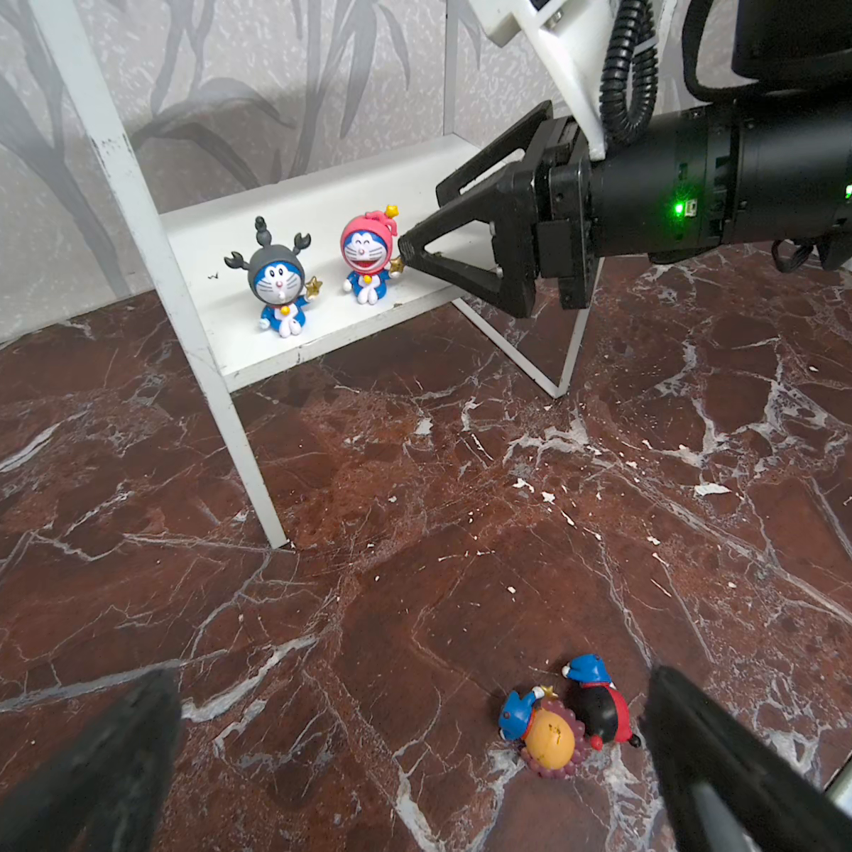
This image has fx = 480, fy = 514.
**Question:** Suppose the grey-headed figurine at [275, 281] is slid to the right in the camera's view while the gripper stays still. Relative to the gripper, is the grey-headed figurine at [275, 281] moving toward it or away from it?
(A) away from it (B) toward it
**Answer:** (B)

**Question:** Suppose a light puff of air blows the pink-headed figurine at [368, 250] slightly toward the camera's left. Do the pink-headed figurine at [368, 250] and the orange-headed figurine at [547, 737] end up further apart or closer together?
(A) closer together (B) further apart
**Answer:** (B)

**Question:** A vertical line sweeps across the photo from left to right. Which does it reach last, the pink-headed figurine at [368, 250] or the black-red figurine at [598, 708]?
(A) the black-red figurine (B) the pink-headed figurine
**Answer:** (A)

**Question:** For the black-red figurine at [598, 708] to come late in a sideways sweep across the picture, which side should the sweep start on, left or right?
(A) left (B) right
**Answer:** (A)

**Question:** If fog creeps into the image from the top edge, which of the grey-headed figurine at [275, 281] or the black-red figurine at [598, 708] is swallowed first?
(A) the grey-headed figurine (B) the black-red figurine
**Answer:** (A)

**Question:** To slide the grey-headed figurine at [275, 281] until it touches the orange-headed figurine at [547, 737], which way, right or left, must the grey-headed figurine at [275, 281] be pushed as seen in the image?
(A) left (B) right
**Answer:** (B)

